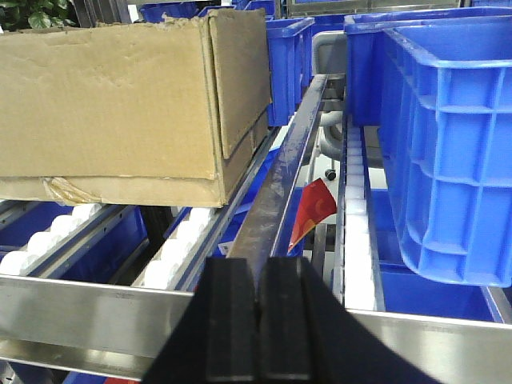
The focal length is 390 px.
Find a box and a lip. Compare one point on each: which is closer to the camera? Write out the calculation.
Box: pixel (112, 112), depth ≈ 39.6 cm
Lip: pixel (80, 308), depth ≈ 30.2 cm
Compare the depths: 30.2 < 39.6
Closer: lip
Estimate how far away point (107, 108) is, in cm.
39.5
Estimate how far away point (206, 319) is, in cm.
8.5
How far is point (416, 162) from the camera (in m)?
0.301
